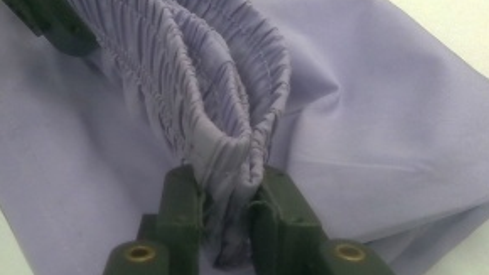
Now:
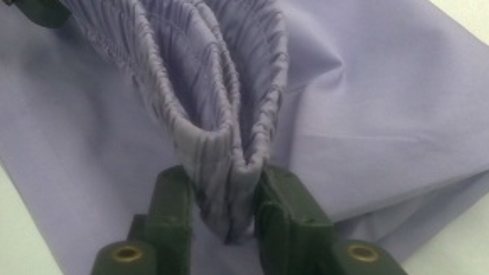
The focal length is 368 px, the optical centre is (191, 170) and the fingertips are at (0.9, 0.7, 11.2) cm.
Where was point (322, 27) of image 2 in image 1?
[320, 51]
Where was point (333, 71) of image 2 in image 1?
[329, 96]
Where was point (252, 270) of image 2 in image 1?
out of view
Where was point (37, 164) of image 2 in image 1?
[27, 189]
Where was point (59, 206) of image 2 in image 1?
[47, 233]
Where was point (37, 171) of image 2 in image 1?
[26, 196]
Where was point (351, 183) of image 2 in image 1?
[347, 214]
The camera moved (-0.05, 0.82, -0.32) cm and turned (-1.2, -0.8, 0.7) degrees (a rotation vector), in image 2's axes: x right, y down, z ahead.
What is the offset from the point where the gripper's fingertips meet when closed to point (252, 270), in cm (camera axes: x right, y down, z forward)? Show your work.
Same point in image 1: out of view, so can't triangulate
Depth by eye: about 12.4 cm
Right of the camera = (x - centre x) * depth / focal length = (252 - 191) * 12.4 / 368 = 2.1 cm
Down from the camera = (y - centre y) * depth / focal length = (270 - 170) * 12.4 / 368 = 3.4 cm
Offset = (right, down, depth) - fingertips = (2.1, 3.4, 12.4) - (0.9, 0.7, 11.2) = (1.2, 2.7, 1.2) cm
Between the fingers? no
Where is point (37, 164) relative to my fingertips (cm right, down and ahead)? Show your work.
Same point in image 1: (27, 189)
Lens distortion: small
Without the rotation = (27, 189) rotated by (1.2, 0.8, -0.7) degrees = (33, 183)
Shift in y = 183 - 164 = 19 px
Pixels from centre = 183 - 170 = 13 px
Depth = (focal length * move down - pixels from centre * move ahead) / shift = (368 * 0.82 - 13 * (-0.32)) / 19 = (301.76 - (-4.16)) / 19 = 305.92 / 19 = 16.1 cm
Right of the camera = (x - centre x) * depth / focal length = (37 - 191) * 16.1 / 368 = -6.7 cm
Down from the camera = (y - centre y) * depth / focal length = (164 - 170) * 16.1 / 368 = -0.3 cm
Offset = (right, down, depth) - fingertips = (-6.7, -0.3, 16.1) - (0.9, 0.7, 11.2) = (-7.6, -1.0, 4.9) cm
Between the fingers? no
